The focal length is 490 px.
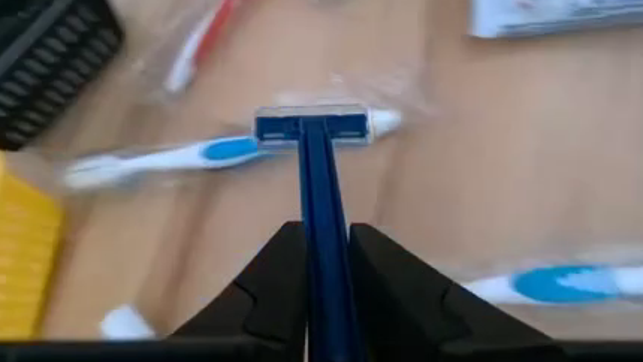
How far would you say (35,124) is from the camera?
233 mm

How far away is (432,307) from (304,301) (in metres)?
0.022

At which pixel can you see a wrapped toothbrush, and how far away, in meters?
[177, 160], 0.218 meters

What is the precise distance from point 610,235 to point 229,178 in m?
0.156

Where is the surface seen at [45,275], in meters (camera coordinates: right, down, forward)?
(-0.133, 0.046, 0.224)

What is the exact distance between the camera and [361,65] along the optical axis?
8.91 inches

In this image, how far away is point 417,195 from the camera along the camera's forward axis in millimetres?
205

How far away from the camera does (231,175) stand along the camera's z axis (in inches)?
8.82

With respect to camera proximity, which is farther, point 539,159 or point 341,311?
point 539,159

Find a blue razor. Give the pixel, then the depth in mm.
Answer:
(313, 127), 144 mm

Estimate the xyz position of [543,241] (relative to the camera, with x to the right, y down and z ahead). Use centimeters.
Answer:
(8.4, 2.3, 19.2)

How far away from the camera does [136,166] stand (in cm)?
21.8

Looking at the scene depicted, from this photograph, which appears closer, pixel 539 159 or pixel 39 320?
pixel 539 159

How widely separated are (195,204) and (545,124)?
0.155 metres

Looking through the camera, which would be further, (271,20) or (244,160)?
(271,20)

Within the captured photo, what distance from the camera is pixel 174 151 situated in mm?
219

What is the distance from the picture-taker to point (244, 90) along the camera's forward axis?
9.24 inches

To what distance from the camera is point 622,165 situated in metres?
0.194

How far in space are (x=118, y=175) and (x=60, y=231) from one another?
0.048m
